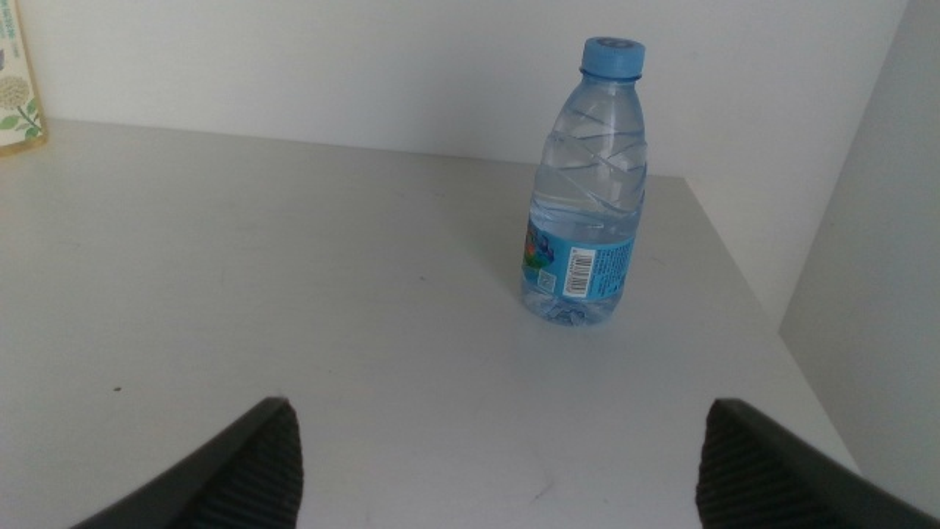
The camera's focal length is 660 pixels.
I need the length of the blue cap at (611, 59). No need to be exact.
The longest visible dimension of the blue cap at (611, 59) is 3 centimeters.
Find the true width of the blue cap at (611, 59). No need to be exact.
A gripper closing on the blue cap at (611, 59) needs an opening of about 2 centimeters.
